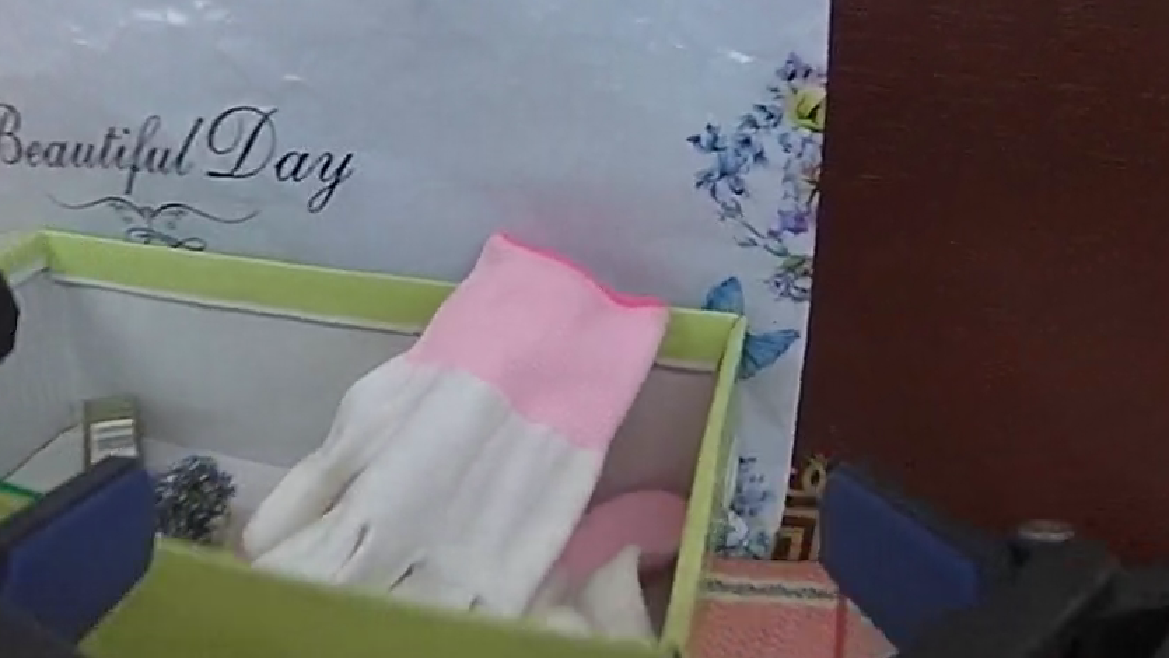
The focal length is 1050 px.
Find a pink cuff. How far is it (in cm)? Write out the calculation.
Location: (531, 325)
Opposite edges: (454, 291), (640, 385)
Span in the image = √((640 - 454)² + (385 - 291)²) = 208 px
True span ≈ 6.6 cm
Distance from the camera = focal length · true span / span in the image = 1050 · 6.6 / 208 = 33.3 cm
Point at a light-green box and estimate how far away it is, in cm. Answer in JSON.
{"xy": [235, 357], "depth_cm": 38.5}
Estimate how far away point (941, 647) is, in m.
0.07
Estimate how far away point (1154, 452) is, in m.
0.30
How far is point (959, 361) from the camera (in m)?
0.31
